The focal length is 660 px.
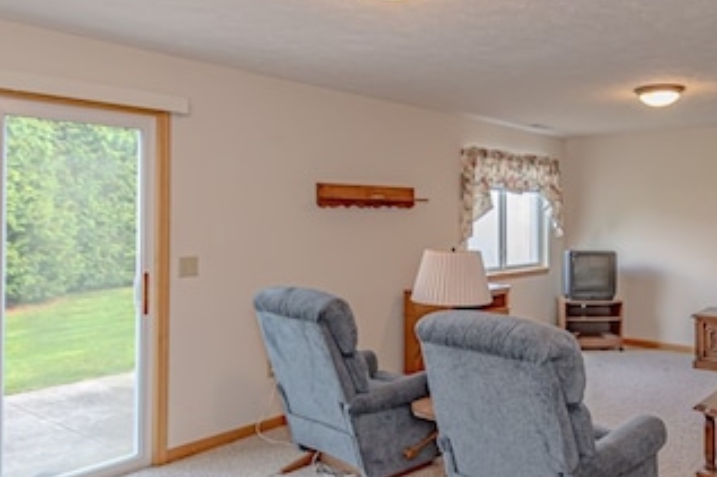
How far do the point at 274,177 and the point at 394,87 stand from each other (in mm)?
1084

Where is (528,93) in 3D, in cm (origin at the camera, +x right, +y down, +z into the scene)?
(130, -111, 480)

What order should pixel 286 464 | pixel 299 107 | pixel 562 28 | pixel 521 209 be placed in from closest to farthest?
1. pixel 562 28
2. pixel 286 464
3. pixel 299 107
4. pixel 521 209

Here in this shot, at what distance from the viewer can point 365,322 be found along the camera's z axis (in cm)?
525

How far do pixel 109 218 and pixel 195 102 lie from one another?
84cm

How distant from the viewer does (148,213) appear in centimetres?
406

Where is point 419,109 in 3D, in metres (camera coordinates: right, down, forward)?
(0.55, -1.13, 5.63)

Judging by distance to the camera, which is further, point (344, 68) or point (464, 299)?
point (344, 68)

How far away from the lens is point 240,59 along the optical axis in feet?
13.4

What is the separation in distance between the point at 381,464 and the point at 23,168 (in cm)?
238

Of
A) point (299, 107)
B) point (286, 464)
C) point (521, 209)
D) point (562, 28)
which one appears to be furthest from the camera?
point (521, 209)

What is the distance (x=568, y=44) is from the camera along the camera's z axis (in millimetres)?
3375

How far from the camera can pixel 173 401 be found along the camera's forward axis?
13.6 ft

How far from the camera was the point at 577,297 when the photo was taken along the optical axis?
6.75 meters

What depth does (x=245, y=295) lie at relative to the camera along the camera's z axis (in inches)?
176

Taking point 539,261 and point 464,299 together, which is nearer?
point 464,299

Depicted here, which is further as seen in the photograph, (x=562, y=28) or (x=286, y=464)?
(x=286, y=464)

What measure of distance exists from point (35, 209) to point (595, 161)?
18.4ft

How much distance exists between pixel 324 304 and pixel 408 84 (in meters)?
2.02

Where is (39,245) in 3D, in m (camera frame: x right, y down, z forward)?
(-1.60, 0.02, 3.70)

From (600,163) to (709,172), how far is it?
3.98ft

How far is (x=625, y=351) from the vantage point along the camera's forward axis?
21.9 feet

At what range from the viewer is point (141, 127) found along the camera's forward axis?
4017 millimetres
